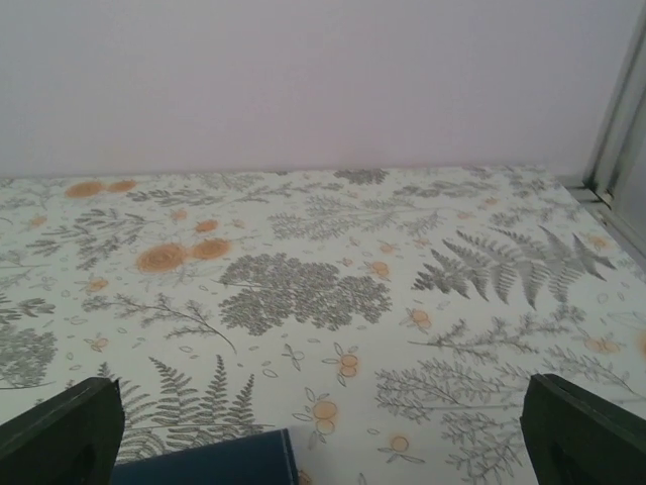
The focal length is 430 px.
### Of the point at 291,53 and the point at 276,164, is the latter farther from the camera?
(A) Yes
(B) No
(A) Yes

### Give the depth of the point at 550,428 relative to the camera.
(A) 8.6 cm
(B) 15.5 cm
(A) 8.6 cm

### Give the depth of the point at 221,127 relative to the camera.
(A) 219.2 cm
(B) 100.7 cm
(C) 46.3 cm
(C) 46.3 cm

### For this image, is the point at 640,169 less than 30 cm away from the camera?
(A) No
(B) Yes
(A) No

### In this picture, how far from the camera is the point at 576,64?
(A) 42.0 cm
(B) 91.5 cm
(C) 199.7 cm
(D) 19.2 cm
(A) 42.0 cm

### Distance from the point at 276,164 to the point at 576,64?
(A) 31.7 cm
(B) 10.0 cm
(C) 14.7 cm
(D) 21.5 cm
(A) 31.7 cm

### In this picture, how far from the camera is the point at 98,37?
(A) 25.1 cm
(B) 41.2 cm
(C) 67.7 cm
(B) 41.2 cm

